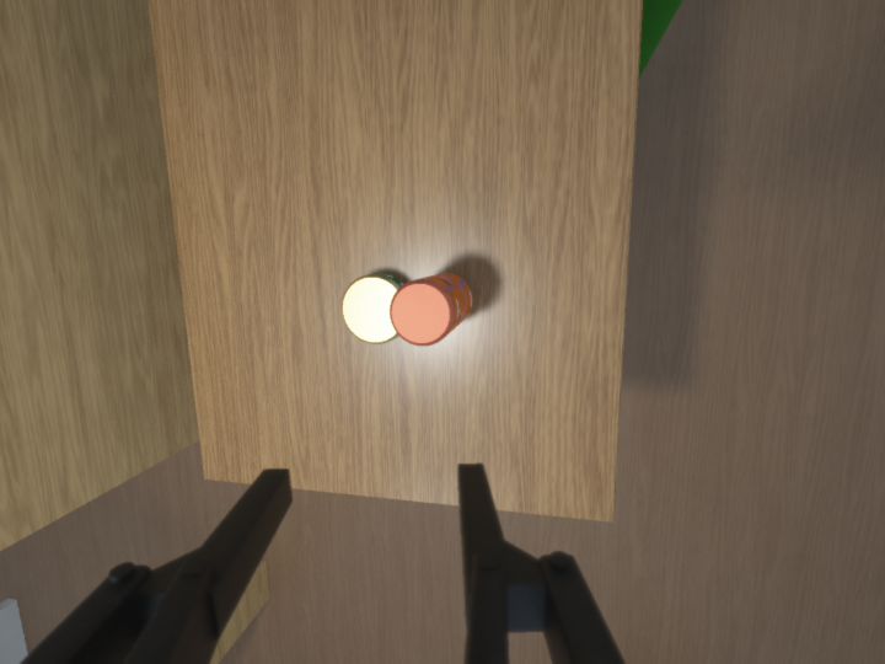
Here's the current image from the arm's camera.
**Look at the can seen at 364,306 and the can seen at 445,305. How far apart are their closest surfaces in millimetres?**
7 mm

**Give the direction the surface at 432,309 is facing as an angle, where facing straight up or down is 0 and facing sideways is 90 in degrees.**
0 degrees

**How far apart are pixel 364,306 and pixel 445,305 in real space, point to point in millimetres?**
147 mm

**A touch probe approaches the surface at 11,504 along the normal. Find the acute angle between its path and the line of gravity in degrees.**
90 degrees

